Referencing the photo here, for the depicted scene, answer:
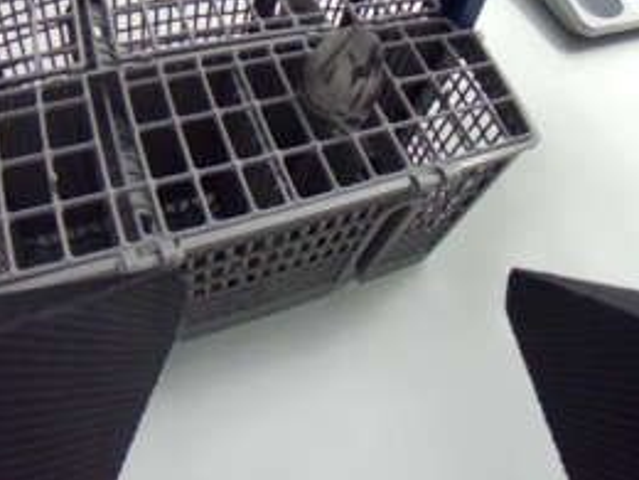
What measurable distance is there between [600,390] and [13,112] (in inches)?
7.10

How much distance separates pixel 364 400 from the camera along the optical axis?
0.27 m

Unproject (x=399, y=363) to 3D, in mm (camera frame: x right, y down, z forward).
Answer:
(41, 65, 284)

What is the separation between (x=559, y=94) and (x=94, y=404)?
421 mm

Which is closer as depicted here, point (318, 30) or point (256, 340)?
point (318, 30)

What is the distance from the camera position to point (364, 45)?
0.18 metres

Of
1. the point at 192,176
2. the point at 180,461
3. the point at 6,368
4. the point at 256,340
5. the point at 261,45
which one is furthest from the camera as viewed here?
the point at 256,340

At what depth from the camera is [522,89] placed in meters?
0.40

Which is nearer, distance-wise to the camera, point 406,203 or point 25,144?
point 25,144

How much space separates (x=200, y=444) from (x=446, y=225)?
0.16 metres

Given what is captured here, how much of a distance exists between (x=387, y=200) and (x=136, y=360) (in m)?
0.12

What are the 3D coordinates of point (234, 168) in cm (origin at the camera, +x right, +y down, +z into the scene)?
(-2.7, -2.2, 17.3)

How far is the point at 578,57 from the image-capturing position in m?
0.44

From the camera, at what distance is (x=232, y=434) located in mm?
252

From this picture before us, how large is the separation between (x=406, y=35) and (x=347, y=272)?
113mm

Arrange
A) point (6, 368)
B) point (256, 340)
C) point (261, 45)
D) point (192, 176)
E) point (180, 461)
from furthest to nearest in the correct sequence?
point (256, 340) → point (180, 461) → point (261, 45) → point (192, 176) → point (6, 368)

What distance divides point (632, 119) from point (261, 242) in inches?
14.95

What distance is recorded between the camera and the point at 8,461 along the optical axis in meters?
0.06

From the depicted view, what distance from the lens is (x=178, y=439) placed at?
9.64 inches

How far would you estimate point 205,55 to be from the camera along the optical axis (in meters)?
0.19

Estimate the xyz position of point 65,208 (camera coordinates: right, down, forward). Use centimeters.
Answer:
(-7.6, -0.7, 15.6)

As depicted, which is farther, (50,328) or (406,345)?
(406,345)

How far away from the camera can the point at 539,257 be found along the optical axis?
332 mm
